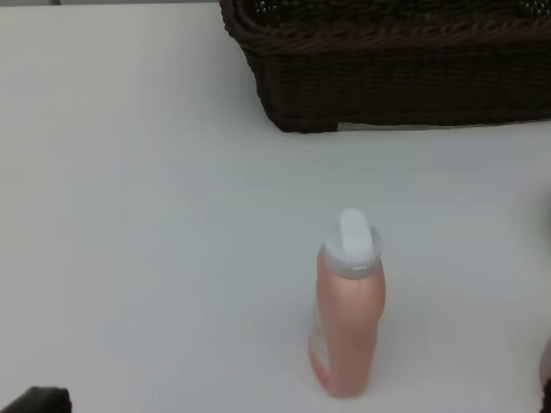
Of the pink bottle and the dark basket, the one sitting further away is the dark basket.
The true width of the pink bottle is 0.033m.
